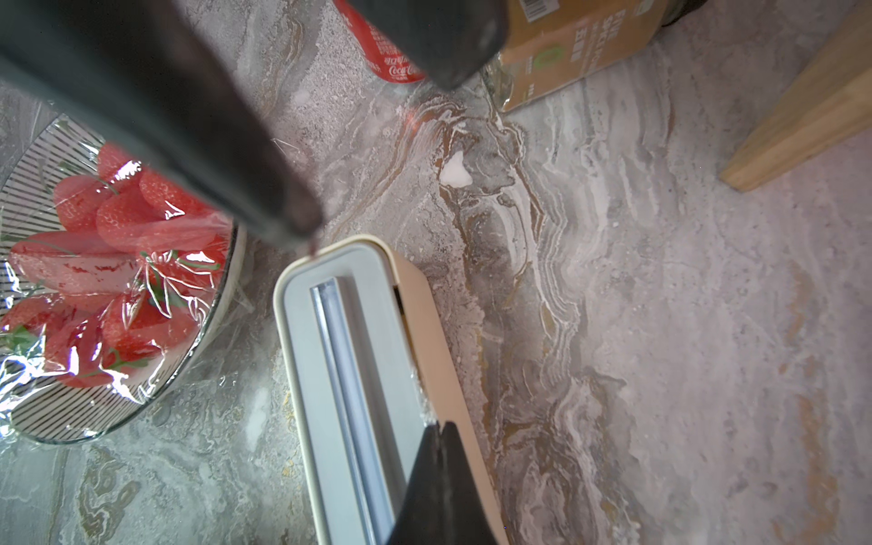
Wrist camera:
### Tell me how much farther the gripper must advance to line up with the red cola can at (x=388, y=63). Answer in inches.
5.6 in

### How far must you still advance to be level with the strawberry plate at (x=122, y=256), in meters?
0.083 m

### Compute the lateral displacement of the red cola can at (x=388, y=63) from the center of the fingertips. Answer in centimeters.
2.9 cm left

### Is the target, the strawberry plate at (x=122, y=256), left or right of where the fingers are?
Left

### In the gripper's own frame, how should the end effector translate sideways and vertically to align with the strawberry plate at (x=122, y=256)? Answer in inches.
6.6 in left; 0.8 in up

